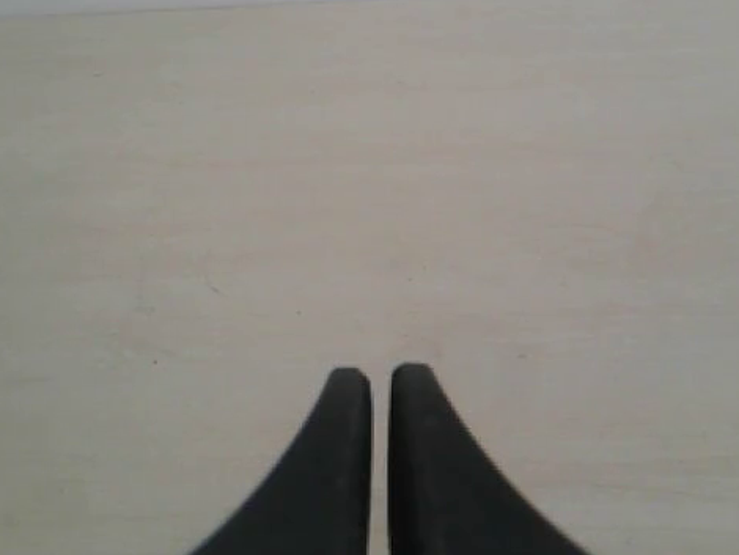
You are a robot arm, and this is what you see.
Input: I'm trying to tell which is farther from the camera, point [142, 27] or point [154, 326].
Output: Of point [142, 27] and point [154, 326], the one farther from the camera is point [142, 27].
Input: Does the camera see point [113, 485] from a shorter distance than point [82, 60]? Reply YES or NO.
Output: YES
Input: How far away from the viewer does point [571, 423] sit?
Output: Point [571, 423] appears at a camera distance of 12.2 inches.
Input: Can you tell how far point [535, 469] is from the camera?
Output: Point [535, 469] has a depth from the camera of 11.7 inches.
Input: Where along the depth axis is point [379, 236], counting from the camera?
Output: Along the camera's viewing axis, point [379, 236] is 15.9 inches out.
Input: how far is it point [113, 485] to point [142, 27]
Output: The distance from point [113, 485] to point [142, 27] is 17.2 inches.
Input: Can you measure point [154, 326] to point [379, 236]?
Output: The Euclidean distance from point [154, 326] to point [379, 236] measures 4.7 inches.
